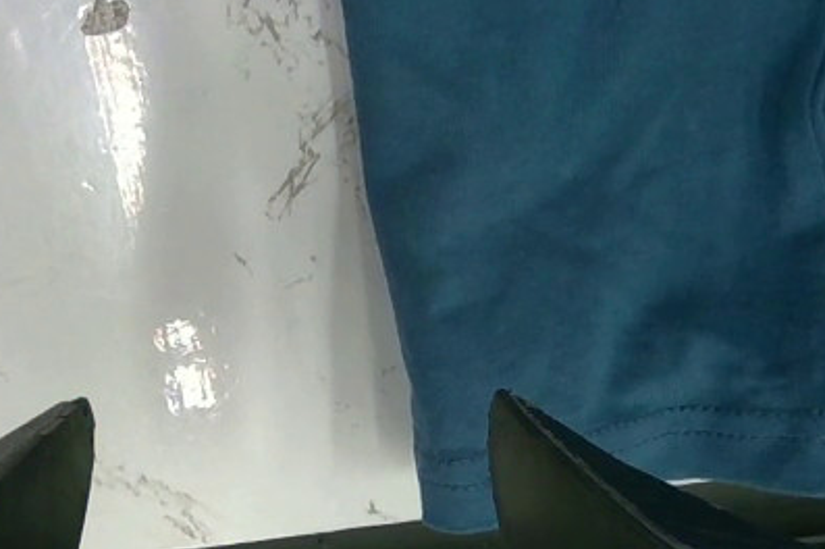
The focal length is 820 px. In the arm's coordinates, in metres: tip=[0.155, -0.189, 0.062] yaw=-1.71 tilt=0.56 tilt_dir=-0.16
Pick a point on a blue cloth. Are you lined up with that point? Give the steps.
Blue cloth: at (651, 40)
Spot straight below the gripper: (287, 322)
Offset right in the picture ≈ 0.079 m
Offset up in the picture ≈ 0.066 m
Picture right, in the arm's axes = (cos(yaw), sin(yaw)) = (cos(-1.71), sin(-1.71)) = (-0.139, -0.990)
Picture up, in the arm's axes = (-sin(yaw), cos(yaw)) = (0.990, -0.139)
Move = offset right × picture right + offset up × picture up = 0.079 × (-0.139, -0.990) + 0.066 × (0.990, -0.139) = (0.054, -0.087) m
Goal = tip + move = (0.155, -0.189) + (0.054, -0.087) = (0.209, -0.276) m
Distance to move = √(0.054² + (-0.087)²) = 0.102 m
Lined up (within 0.02 m)? 0.102 ≥ 0.02, so no
